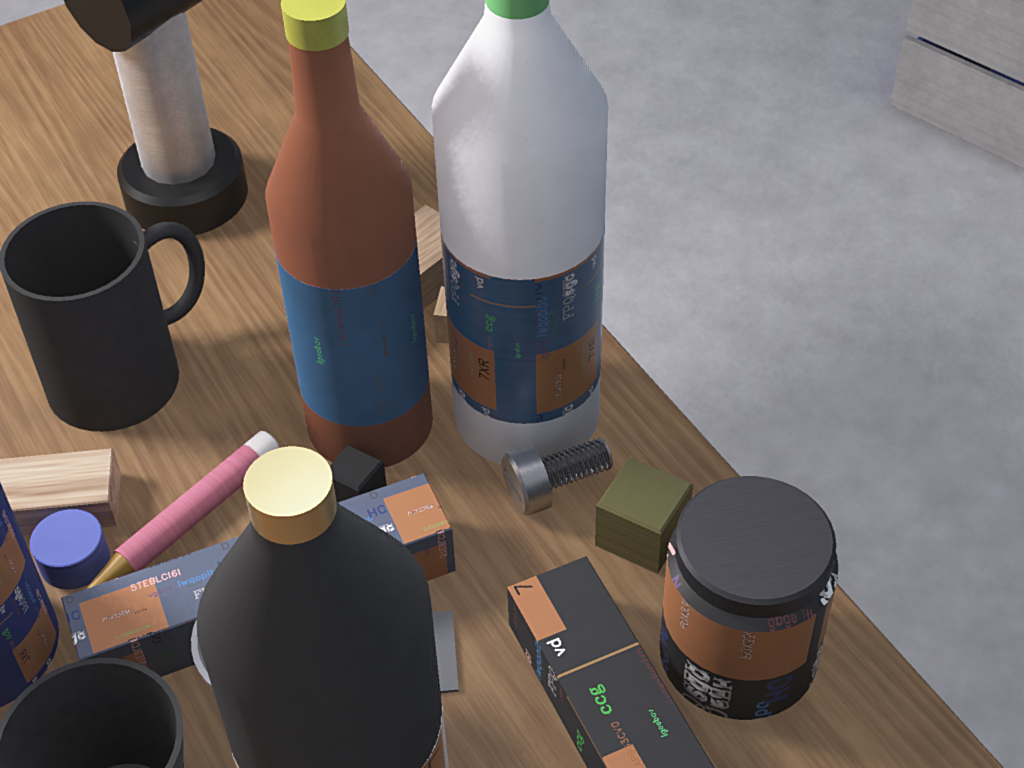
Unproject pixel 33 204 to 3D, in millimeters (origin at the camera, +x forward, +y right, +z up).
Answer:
(1106, -330, 124)

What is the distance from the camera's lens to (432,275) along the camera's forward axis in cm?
101.9

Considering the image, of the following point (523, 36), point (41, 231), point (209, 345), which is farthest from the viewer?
point (209, 345)

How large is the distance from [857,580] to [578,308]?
1.069m

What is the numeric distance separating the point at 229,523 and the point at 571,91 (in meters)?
0.329

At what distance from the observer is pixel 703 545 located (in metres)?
0.770

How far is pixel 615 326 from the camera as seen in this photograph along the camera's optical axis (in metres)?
2.104

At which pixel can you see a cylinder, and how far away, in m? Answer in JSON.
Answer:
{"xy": [69, 549], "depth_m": 0.881}

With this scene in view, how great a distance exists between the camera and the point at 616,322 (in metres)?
2.109

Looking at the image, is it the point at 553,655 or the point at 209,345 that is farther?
the point at 209,345

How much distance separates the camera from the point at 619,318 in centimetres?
211.3

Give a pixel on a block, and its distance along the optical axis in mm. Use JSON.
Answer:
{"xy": [641, 514], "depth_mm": 868}

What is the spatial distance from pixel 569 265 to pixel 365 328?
116mm

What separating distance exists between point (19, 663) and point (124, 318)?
0.668ft

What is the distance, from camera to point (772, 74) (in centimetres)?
245.0

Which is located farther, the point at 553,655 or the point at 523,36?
the point at 553,655

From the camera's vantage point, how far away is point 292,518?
0.534m

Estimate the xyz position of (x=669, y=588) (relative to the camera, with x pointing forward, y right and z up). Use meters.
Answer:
(0.791, 0.078, -0.101)

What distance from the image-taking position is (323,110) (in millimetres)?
772
